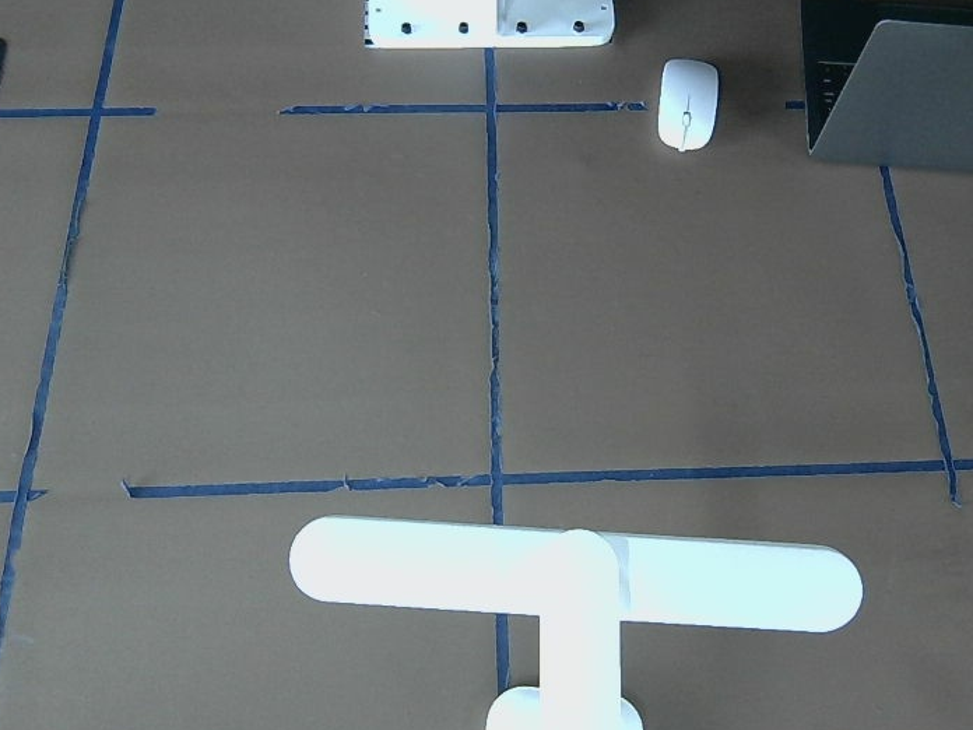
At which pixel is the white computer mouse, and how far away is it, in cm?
(687, 119), 97.2 cm
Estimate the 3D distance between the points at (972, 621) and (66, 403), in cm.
80.0
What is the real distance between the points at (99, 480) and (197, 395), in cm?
10.6
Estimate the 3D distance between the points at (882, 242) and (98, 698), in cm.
80.4
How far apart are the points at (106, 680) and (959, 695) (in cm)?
67.7
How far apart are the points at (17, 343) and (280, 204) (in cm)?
26.6
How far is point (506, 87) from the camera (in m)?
1.012
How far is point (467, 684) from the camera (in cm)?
76.6
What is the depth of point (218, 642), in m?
0.775
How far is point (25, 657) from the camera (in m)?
0.758
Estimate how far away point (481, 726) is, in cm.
74.1
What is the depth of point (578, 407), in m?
0.865
